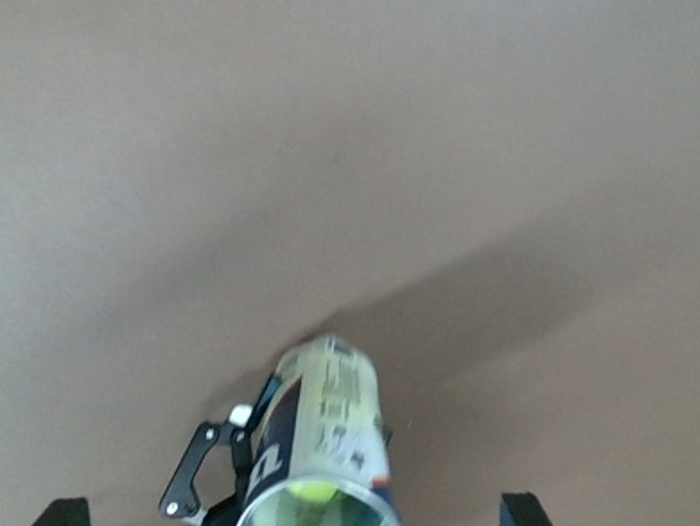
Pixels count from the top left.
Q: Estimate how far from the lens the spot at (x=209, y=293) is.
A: Somewhere near 0.502 m.
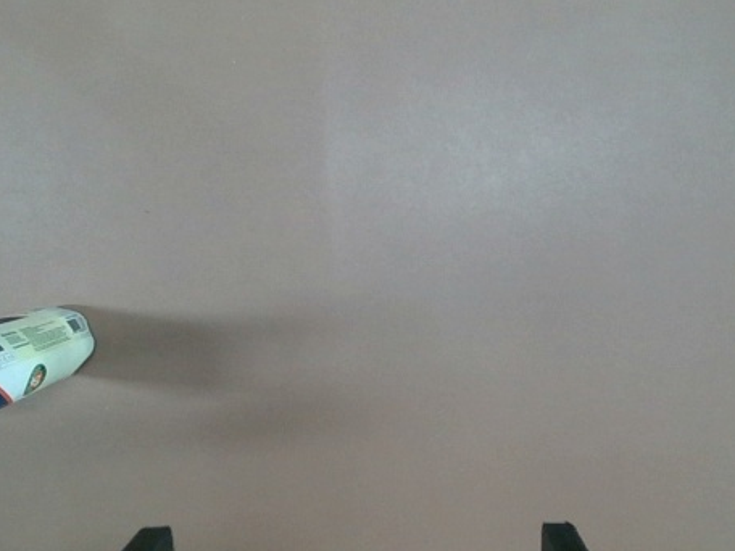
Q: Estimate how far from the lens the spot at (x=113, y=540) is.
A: Somewhere near 0.680 m.
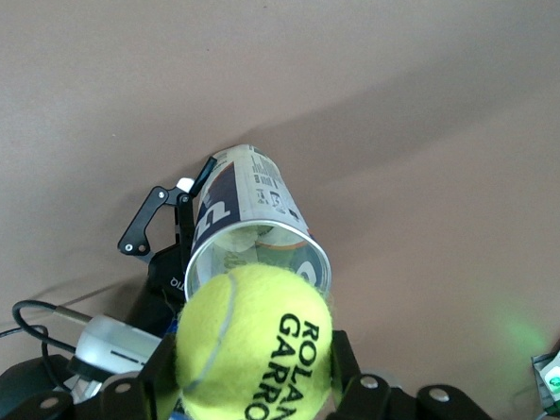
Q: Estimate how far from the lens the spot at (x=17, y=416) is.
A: Somewhere near 0.097 m.
